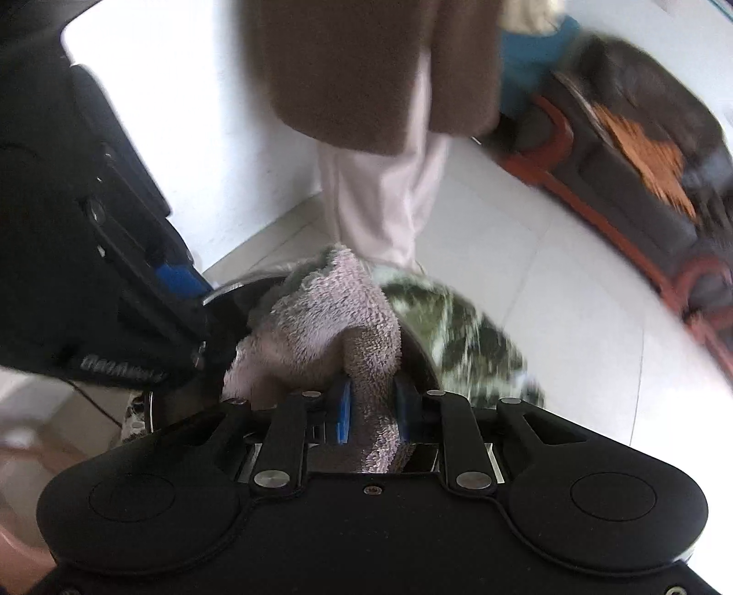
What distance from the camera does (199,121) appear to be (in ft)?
1.53

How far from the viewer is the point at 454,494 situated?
5.3cm

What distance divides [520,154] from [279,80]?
1.17 m

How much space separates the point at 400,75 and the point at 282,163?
0.46m

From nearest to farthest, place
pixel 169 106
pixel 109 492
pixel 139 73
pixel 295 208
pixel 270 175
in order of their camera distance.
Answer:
pixel 109 492, pixel 139 73, pixel 169 106, pixel 270 175, pixel 295 208

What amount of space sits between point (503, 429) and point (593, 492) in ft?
0.13

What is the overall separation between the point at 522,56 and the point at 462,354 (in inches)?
66.33

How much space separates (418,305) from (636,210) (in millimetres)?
1362

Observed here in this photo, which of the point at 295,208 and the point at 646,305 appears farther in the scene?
the point at 646,305

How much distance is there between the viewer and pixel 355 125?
1.389 ft

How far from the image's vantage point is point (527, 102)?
1162mm

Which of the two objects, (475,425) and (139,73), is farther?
(139,73)

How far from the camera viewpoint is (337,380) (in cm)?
12.1

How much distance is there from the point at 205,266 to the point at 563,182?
1.33 m

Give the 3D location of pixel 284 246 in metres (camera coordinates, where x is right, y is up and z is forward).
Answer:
(-0.216, 0.143, 0.813)

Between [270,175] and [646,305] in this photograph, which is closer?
[270,175]

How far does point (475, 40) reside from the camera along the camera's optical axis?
0.36m

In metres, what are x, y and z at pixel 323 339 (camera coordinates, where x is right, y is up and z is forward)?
(-0.020, -0.014, 0.135)

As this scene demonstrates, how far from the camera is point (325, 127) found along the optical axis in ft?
1.44

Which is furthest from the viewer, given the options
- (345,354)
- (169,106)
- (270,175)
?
(270,175)

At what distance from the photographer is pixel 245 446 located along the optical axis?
0.08 metres

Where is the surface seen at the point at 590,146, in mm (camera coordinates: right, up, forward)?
(845, 618, 1030)

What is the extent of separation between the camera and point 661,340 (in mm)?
1026
